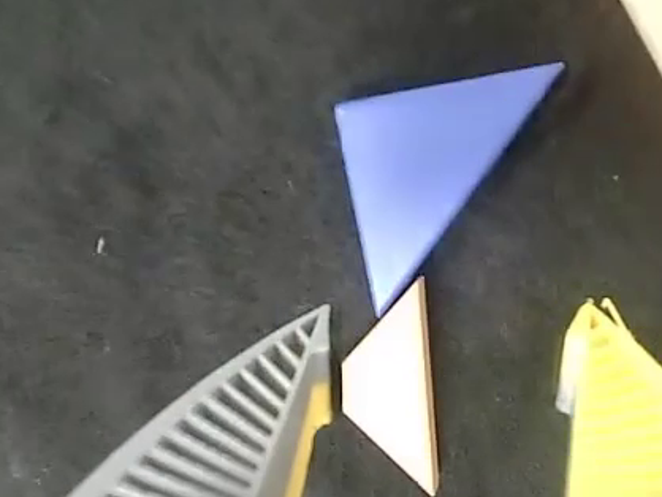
Query: what is distance of pixel column 252, row 147 to the camera
A: 10 centimeters B: 27 centimeters C: 16 centimeters D: 6 centimeters
Result: C
Query: Find the distance between the blue triangle at column 428, row 154 and the camera.
A: 7 centimeters B: 15 centimeters
Result: B
Query: Distance of the blue triangle at column 428, row 154 relative to the small tan triangle at column 396, row 388?
A: 3 centimeters B: 2 centimeters C: 5 centimeters D: 4 centimeters
Result: C
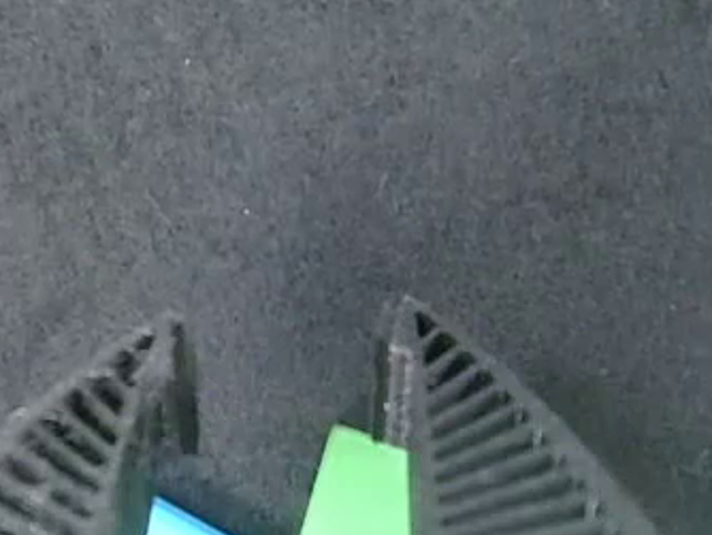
Query: what is distance of pixel column 523, row 508 to the camera
A: 10 centimeters B: 3 centimeters C: 5 centimeters D: 1 centimeter
Result: A
Query: Find the distance between pixel column 576, row 214 and the camera.
A: 34 centimeters B: 16 centimeters
Result: B
Query: Distance of pixel column 523, row 508 relative to pixel column 305, row 465?
A: 6 centimeters B: 12 centimeters
Result: A
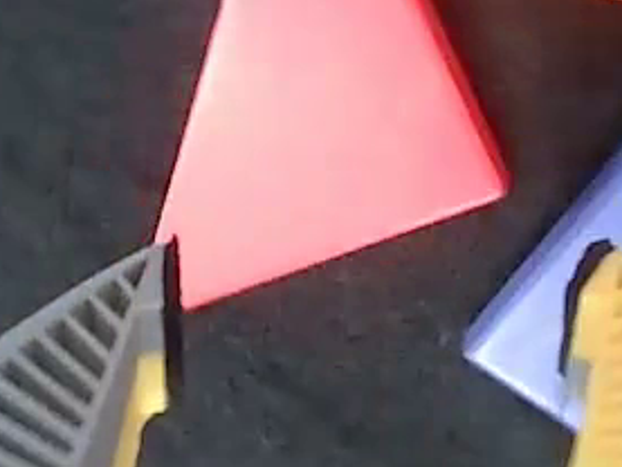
Query: what is distance of the red triangle at column 322, row 77 to the camera
A: 15 centimeters B: 67 centimeters C: 141 centimeters D: 32 centimeters
Result: A
Query: Find the distance between pixel column 187, row 313 and the camera.
A: 30 centimeters B: 10 centimeters C: 51 centimeters D: 18 centimeters
Result: D
Query: Distance of pixel column 508, row 391 relative to the red triangle at column 322, row 77?
A: 6 centimeters B: 3 centimeters
Result: A
